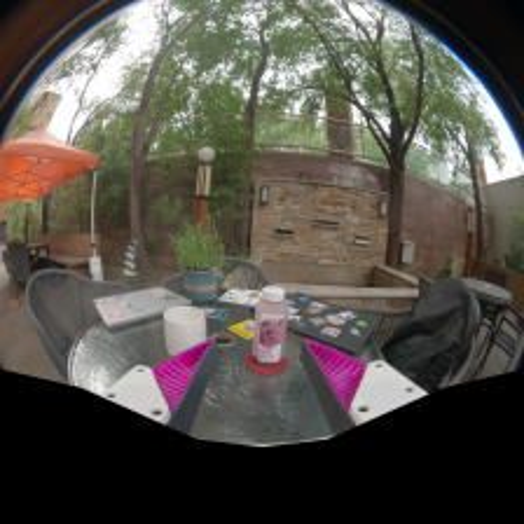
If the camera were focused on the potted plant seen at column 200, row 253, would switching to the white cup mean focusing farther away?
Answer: No
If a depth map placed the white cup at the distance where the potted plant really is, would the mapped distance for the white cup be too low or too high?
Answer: Too high
